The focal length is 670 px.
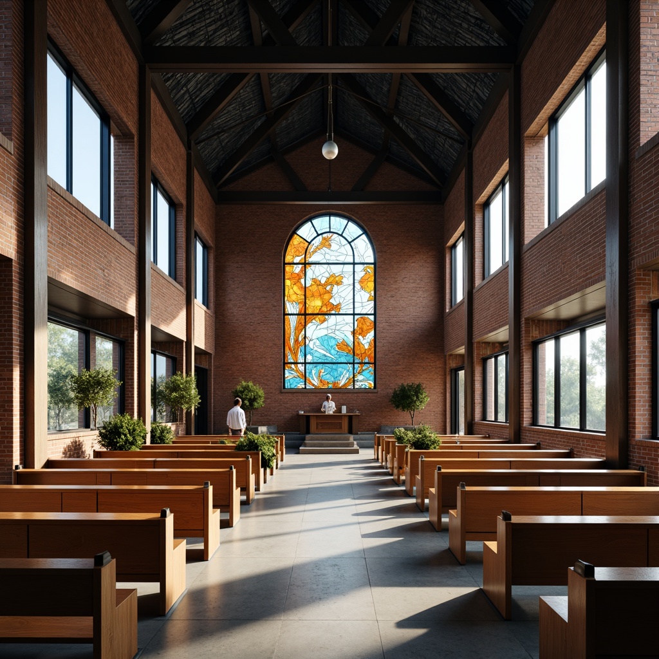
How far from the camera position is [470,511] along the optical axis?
538 centimetres

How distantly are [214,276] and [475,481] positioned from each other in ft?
48.4

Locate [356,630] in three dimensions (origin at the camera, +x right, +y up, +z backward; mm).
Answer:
(154, -1740, -3883)

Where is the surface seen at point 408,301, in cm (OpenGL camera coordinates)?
(240, 84, -2023)

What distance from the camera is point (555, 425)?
10.6 meters

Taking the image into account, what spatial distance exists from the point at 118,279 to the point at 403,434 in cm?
522

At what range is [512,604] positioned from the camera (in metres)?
4.38

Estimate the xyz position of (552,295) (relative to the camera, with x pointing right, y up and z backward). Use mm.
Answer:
(3243, 501, -9766)

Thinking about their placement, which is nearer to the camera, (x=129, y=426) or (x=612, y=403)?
(x=612, y=403)

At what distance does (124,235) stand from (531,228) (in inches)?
268

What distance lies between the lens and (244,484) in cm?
853

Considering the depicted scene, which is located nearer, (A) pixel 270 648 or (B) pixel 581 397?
(A) pixel 270 648

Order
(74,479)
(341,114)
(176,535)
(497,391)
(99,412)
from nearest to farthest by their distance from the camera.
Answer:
(176,535)
(74,479)
(99,412)
(497,391)
(341,114)

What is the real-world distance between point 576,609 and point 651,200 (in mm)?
5272

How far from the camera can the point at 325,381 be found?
20.3 meters

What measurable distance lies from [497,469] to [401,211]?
14.0 metres

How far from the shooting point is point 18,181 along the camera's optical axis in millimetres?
7145

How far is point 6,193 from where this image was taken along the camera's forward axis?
6.84m

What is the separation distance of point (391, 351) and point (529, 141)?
9.83m

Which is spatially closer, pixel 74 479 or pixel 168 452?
pixel 74 479

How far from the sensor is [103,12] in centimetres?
952

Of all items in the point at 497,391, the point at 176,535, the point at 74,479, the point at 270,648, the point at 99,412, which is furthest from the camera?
the point at 497,391

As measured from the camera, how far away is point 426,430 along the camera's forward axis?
32.8 ft
